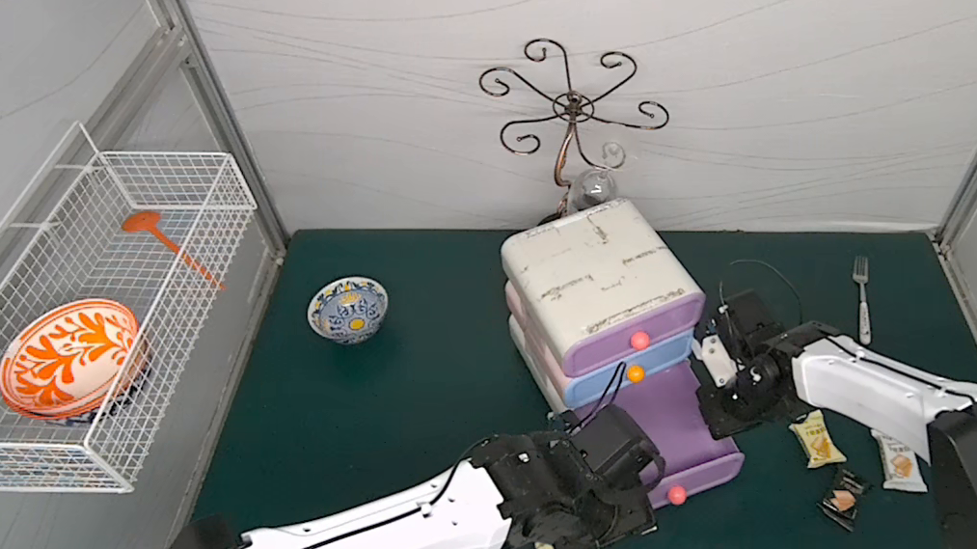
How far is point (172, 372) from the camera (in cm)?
65.5
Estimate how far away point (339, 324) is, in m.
1.097
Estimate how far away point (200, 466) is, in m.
1.006
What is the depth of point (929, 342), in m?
1.100
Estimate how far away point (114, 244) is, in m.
0.777
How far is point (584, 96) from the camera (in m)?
0.954
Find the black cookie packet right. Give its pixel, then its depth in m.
(841, 504), 0.909 m
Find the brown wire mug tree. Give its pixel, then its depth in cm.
(579, 114), 94.3 cm
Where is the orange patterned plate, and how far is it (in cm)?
(77, 357), 65.2 cm
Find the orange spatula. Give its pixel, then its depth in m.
(145, 220), 0.794 m
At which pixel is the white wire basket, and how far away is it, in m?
(88, 303), 0.640 m
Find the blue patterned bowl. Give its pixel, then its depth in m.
(346, 310), 1.103 m
